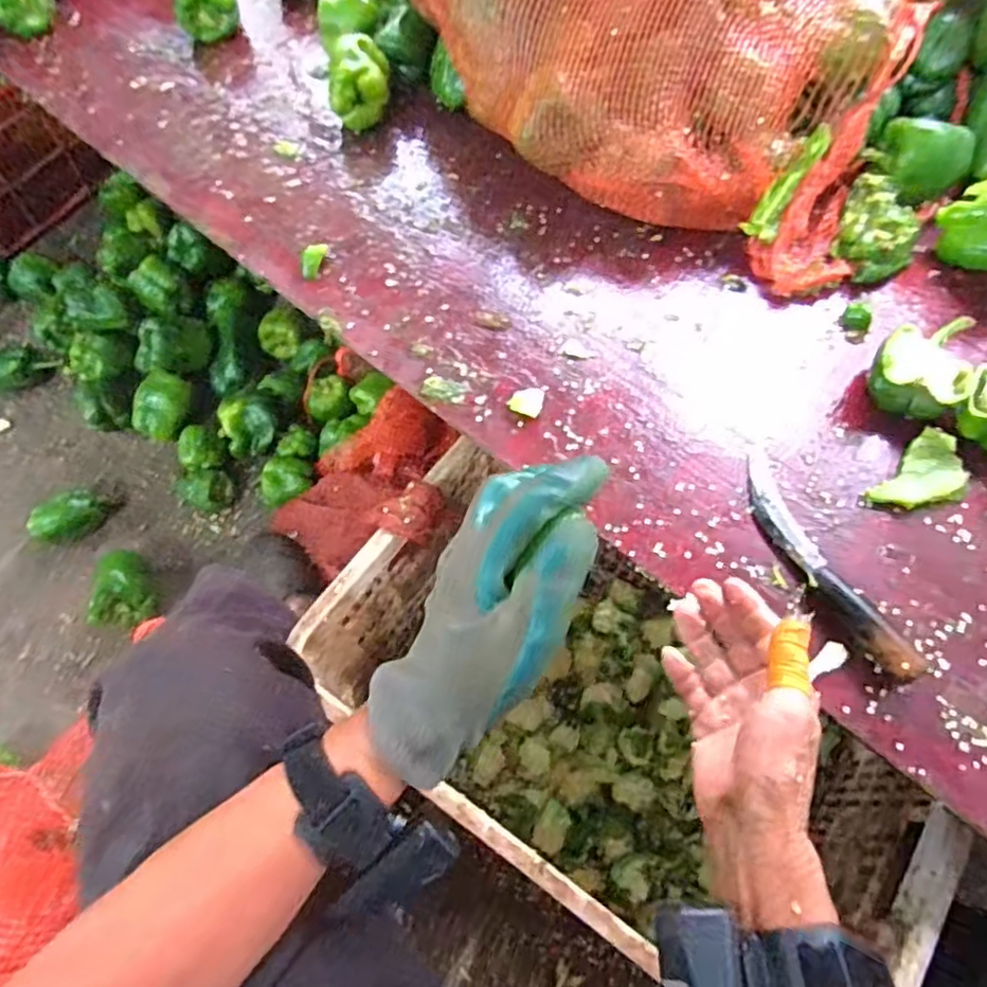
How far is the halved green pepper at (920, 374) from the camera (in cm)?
57.3
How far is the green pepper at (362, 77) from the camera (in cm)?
72.6
